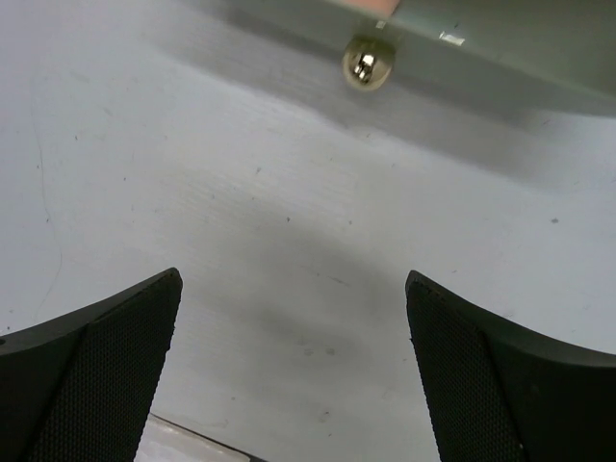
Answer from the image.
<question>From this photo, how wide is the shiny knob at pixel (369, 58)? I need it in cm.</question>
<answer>about 2.1cm</answer>
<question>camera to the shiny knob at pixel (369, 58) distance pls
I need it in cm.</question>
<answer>about 15.8cm</answer>
